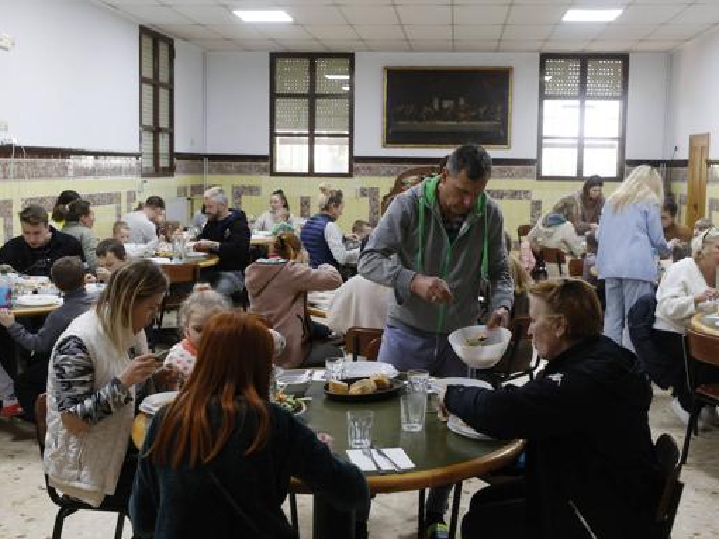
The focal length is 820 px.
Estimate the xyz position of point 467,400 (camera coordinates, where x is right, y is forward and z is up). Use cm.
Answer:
(33, 251, -40)

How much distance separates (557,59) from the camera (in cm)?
1313

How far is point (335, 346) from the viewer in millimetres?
5303

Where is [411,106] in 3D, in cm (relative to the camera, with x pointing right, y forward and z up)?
(86, 1345, 270)

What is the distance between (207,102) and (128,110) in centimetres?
337

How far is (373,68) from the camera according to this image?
1346cm

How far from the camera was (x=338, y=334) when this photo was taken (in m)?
5.51

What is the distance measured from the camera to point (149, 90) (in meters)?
11.5

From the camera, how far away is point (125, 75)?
34.8 ft

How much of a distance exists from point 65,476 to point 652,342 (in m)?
3.54

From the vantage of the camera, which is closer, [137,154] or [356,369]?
[356,369]

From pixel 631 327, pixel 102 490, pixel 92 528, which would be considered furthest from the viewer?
pixel 631 327

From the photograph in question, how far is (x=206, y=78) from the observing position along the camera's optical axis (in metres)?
13.9

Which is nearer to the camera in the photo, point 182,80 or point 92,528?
point 92,528

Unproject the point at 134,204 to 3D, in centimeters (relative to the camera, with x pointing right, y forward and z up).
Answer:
(-296, 1085, 85)

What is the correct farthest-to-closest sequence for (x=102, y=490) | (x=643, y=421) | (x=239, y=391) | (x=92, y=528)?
(x=92, y=528) > (x=102, y=490) > (x=643, y=421) > (x=239, y=391)

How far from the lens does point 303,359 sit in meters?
5.09

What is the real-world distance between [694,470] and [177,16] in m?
8.57

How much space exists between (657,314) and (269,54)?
10.1 metres

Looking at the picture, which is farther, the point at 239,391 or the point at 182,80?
the point at 182,80

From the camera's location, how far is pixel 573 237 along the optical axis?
9325mm

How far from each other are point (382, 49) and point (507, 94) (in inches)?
85.5

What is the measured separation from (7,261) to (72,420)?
383 centimetres
